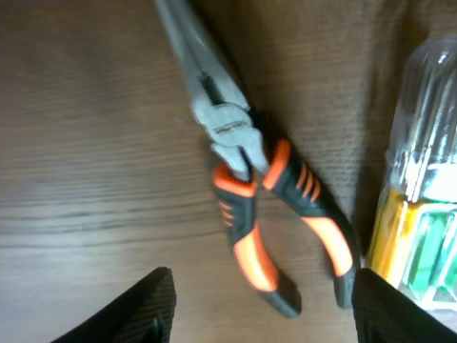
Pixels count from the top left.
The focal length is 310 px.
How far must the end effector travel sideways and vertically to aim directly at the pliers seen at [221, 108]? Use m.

0.014 m left, 0.047 m up.

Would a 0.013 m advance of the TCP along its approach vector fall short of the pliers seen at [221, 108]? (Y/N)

Y.

